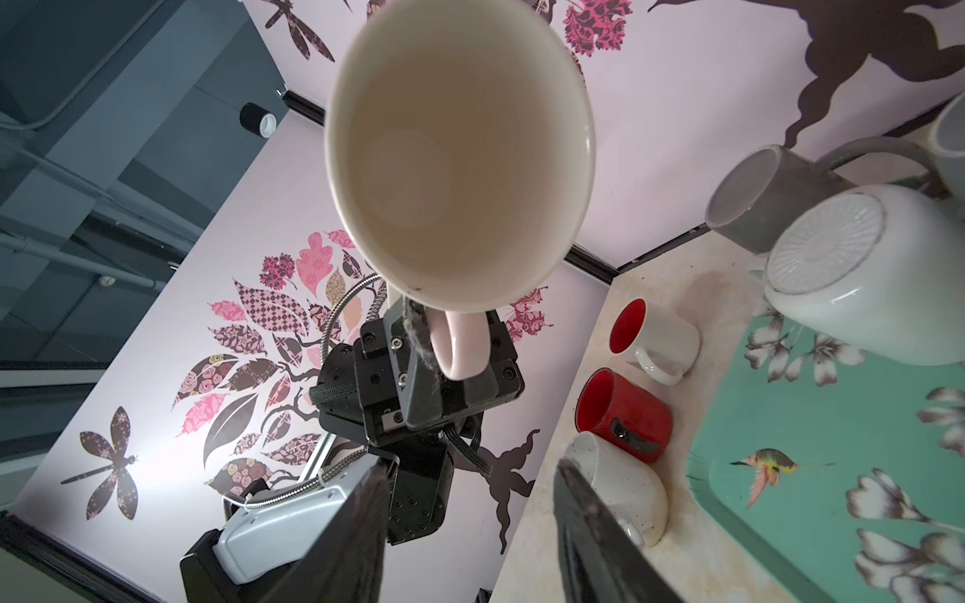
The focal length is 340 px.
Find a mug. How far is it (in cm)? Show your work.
Pixel: (655, 340)
Edge pixels: (639, 365), (673, 312)
Size in the image = √((673 − 639)² + (365 − 312)²) = 63 px
True size ≈ 8.3 cm
Distance from the camera = focal length × true size / size in the image = 340 × 8.3 / 63 = 44.8 cm
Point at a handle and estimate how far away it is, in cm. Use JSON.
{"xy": [832, 160], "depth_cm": 26.1}
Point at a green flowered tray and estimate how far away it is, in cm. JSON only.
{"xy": [839, 428], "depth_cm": 25.4}
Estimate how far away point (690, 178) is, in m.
0.53
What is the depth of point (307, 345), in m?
0.80
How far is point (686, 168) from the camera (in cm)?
51.7
